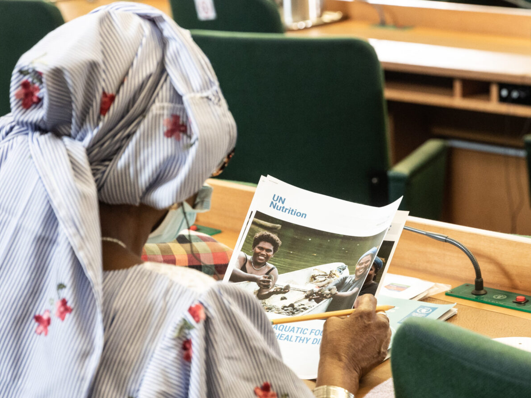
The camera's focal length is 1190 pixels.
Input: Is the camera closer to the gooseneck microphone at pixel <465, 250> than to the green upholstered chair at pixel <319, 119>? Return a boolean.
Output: True
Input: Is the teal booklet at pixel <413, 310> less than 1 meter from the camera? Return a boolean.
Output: False
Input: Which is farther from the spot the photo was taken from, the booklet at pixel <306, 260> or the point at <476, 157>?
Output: The point at <476, 157>
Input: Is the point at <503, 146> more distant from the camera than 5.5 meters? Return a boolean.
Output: False
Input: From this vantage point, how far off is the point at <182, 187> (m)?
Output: Around 1.459 meters
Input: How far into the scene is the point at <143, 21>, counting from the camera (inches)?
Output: Around 59.3 inches
